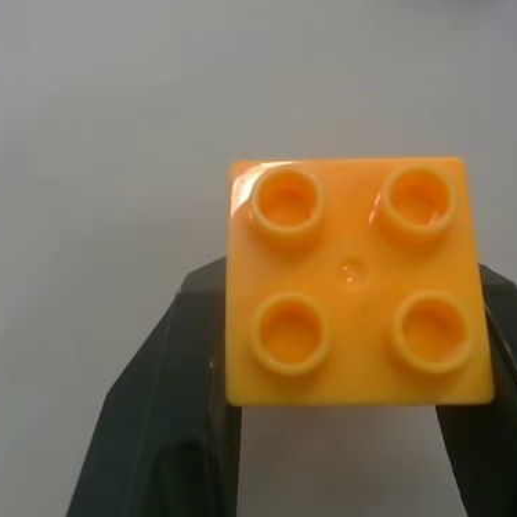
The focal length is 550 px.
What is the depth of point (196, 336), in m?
0.070
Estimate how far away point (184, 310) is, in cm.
7.4
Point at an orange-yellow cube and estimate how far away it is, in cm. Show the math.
Pixel: (357, 308)
Endpoints: (227, 283), (479, 280)
Span in pixels = sqrt((479 - 227)**2 + (283 - 280)**2) = 252 px
Physical span ~ 3.3 cm
Depth = focal length * physical span / span in pixels = 550 * 3.3 / 252 = 7.2 cm
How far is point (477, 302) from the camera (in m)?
0.071
